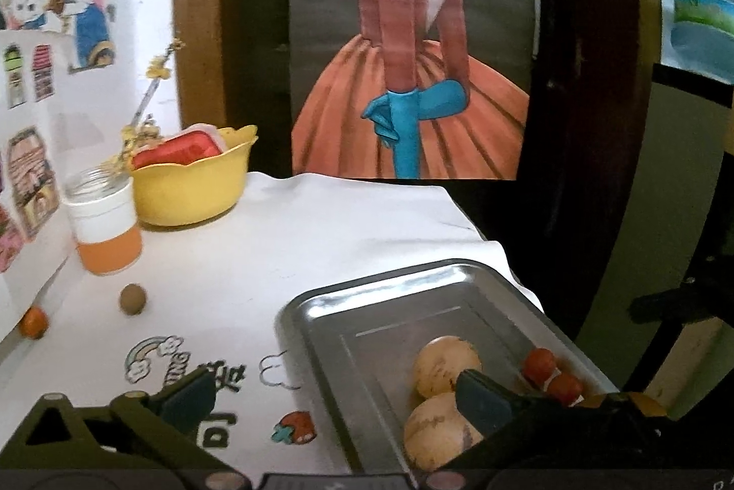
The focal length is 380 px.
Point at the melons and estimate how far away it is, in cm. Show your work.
Pixel: (445, 365)
Edge pixels: (414, 388), (470, 343)
Size in pixels = sqrt((470 - 414)^2 + (388 - 343)^2) = 72 px
True size: about 4.5 cm
Distance = focal length * true size / size in pixels = 380 * 4.5 / 72 = 23.8 cm
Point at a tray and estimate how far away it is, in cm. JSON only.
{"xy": [311, 314], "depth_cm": 31.1}
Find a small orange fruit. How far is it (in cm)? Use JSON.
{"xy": [33, 322], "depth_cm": 25.8}
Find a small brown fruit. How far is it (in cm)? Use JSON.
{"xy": [132, 299], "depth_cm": 30.5}
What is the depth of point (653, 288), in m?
0.58
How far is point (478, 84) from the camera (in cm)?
75.7
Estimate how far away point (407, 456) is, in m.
0.20
